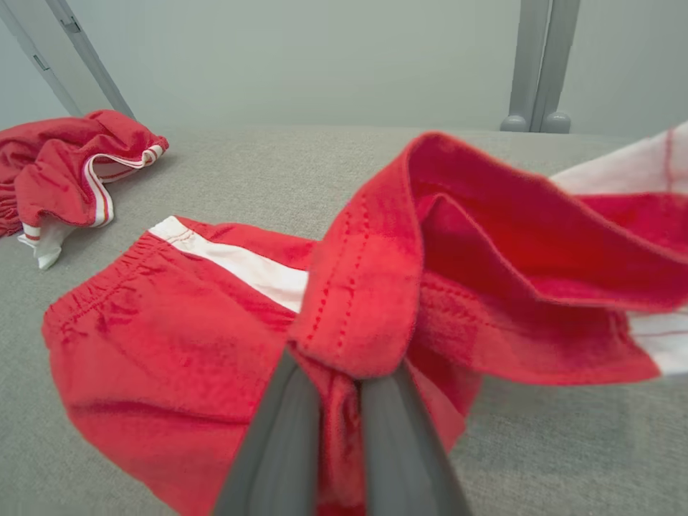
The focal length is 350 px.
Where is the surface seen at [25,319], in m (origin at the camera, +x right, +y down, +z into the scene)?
(-0.236, 0.046, 0.242)

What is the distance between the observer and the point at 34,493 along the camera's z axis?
16.2 cm

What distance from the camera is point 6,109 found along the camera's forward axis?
0.623 m

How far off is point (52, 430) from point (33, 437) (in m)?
0.013

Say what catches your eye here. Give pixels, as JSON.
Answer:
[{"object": "cloth", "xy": [171, 345]}]

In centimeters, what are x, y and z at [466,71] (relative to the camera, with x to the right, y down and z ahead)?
(18.0, -27.5, 51.8)

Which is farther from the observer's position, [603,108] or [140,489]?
[603,108]

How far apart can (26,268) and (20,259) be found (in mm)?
23

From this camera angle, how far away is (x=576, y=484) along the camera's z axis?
127mm

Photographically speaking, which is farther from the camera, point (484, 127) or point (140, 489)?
point (484, 127)

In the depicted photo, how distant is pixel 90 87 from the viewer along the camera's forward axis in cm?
75.5

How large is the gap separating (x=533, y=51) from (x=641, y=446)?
512 mm

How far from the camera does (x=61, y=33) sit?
68.7 centimetres

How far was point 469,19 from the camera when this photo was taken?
469 millimetres

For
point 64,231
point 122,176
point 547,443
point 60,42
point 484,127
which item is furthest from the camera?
point 60,42

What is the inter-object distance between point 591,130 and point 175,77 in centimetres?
76.1

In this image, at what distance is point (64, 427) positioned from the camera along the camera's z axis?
0.589 feet

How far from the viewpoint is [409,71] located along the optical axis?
1.781 feet
